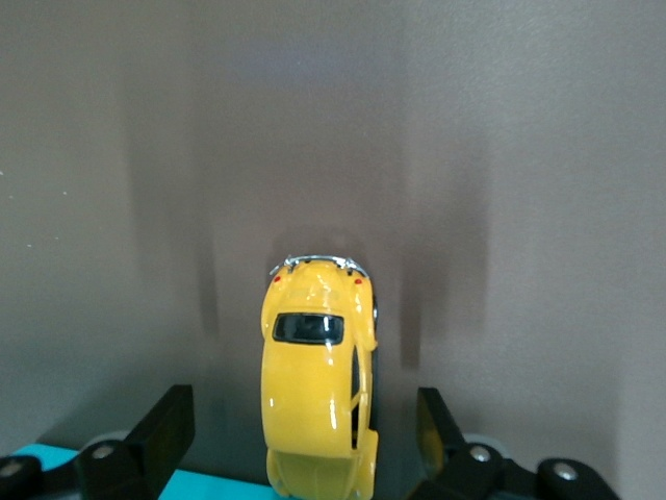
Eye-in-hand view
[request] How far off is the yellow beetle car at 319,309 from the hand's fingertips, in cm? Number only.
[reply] 4.3
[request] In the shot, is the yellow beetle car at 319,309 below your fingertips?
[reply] no
